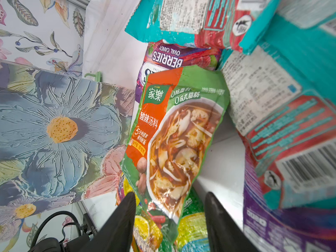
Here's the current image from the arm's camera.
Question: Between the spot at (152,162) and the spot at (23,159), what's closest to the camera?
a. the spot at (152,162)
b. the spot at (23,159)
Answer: a

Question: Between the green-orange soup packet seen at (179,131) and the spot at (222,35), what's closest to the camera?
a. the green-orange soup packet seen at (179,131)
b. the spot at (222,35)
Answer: b

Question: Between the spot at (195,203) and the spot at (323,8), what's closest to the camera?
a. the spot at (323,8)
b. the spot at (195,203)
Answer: a

